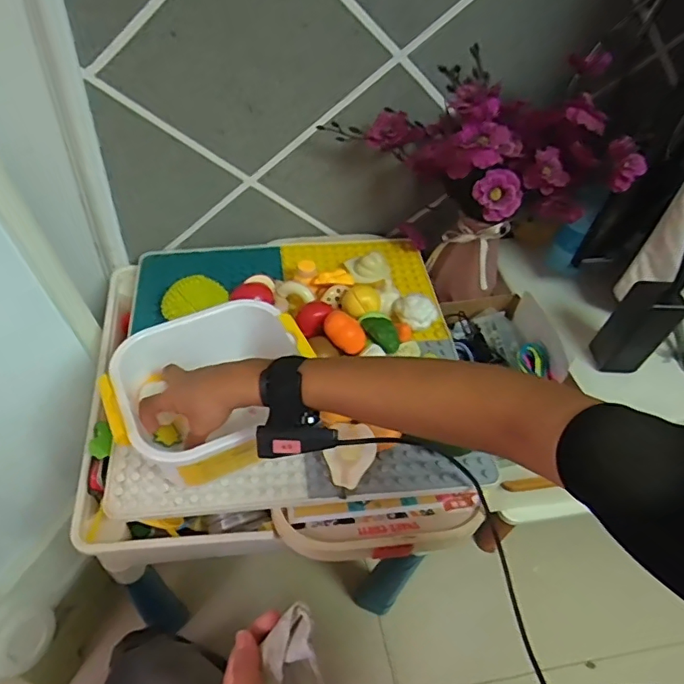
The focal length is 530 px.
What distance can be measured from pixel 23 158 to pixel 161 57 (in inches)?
8.55

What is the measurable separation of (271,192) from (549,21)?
0.397 m

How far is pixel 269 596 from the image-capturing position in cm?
90.6

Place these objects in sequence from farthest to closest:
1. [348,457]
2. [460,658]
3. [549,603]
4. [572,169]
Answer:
[549,603]
[460,658]
[572,169]
[348,457]

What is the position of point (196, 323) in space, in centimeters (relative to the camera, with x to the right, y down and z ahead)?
(-16.6, -2.1, 59.2)

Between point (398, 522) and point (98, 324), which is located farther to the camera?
point (98, 324)

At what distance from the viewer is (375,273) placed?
0.771 m

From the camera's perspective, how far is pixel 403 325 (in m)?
0.674

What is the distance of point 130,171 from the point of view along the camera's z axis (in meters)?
0.708

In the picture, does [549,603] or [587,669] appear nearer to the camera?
[587,669]

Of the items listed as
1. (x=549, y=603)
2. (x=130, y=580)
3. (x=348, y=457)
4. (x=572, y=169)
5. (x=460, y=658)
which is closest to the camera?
(x=348, y=457)

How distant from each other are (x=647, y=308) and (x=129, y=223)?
0.696 metres

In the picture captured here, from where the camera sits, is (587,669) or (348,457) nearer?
(348,457)

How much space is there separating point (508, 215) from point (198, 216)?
17.05 inches

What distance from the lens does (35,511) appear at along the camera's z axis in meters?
0.711

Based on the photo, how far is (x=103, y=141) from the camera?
672 millimetres

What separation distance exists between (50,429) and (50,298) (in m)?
0.188

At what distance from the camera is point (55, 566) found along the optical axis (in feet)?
2.391

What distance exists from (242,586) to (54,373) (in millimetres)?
484

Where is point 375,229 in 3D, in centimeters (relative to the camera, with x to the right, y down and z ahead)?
(5.2, -18.3, 88.7)

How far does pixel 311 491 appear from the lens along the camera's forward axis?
0.554 m

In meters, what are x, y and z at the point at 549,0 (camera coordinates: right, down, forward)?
(0.227, -0.378, 0.624)

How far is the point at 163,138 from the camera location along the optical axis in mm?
687
